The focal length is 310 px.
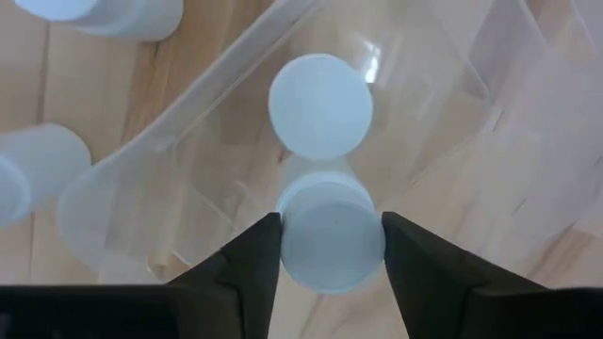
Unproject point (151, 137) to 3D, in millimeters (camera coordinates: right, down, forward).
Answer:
(-91, -20, 182)

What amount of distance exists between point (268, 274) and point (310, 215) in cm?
2.4

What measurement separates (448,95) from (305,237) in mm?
136

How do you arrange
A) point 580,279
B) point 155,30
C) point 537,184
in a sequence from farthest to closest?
point 580,279 → point 537,184 → point 155,30

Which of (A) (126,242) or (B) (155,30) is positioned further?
(A) (126,242)

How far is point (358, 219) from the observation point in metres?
0.099

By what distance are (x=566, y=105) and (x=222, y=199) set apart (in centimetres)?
22.3

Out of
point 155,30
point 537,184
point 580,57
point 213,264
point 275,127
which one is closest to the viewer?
point 213,264

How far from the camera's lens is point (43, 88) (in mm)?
169

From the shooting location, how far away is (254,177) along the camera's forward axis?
19.3 centimetres

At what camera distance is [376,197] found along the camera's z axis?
202 mm

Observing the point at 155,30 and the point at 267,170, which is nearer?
the point at 155,30

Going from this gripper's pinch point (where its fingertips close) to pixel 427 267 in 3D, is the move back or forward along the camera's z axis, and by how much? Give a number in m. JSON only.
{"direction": "back", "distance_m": 0.037}

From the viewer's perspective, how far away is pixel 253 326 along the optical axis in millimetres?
70

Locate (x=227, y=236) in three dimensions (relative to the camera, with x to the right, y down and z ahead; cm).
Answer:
(-5.1, 4.4, 20.7)

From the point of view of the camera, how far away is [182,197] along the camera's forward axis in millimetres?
196

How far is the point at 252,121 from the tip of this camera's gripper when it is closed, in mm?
96

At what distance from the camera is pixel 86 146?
0.181 meters

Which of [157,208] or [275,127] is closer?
[275,127]

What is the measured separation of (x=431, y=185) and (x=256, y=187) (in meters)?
0.114

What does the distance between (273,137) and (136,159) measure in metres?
0.086

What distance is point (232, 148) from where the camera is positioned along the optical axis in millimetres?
186

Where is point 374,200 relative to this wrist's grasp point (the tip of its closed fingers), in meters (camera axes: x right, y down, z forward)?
(0.037, 0.000, 0.093)

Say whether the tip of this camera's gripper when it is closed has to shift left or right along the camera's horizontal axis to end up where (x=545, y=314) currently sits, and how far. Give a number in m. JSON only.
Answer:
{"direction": "right", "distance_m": 0.023}

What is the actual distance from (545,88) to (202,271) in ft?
0.713

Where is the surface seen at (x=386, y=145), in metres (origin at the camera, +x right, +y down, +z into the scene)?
(0.052, -0.016, 0.190)

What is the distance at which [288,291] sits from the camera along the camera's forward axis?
0.740ft
